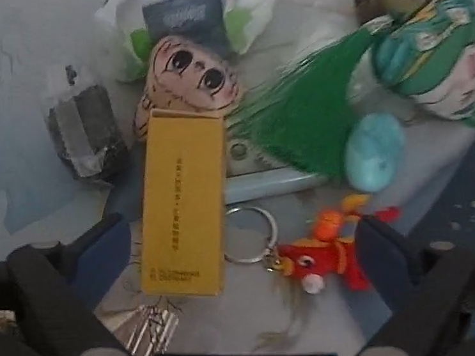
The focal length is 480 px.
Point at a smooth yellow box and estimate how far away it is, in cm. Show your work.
Location: (186, 162)
Opposite edges: (181, 294), (185, 113)
Span in the image = sqrt((185 - 181)**2 + (294 - 113)**2) = 181 px
Real span ~ 7.6 cm
Depth = focal length * real span / span in the image = 480 * 7.6 / 181 = 20.2 cm
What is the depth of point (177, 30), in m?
0.256
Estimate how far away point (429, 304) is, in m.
0.070
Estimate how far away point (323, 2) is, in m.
0.308
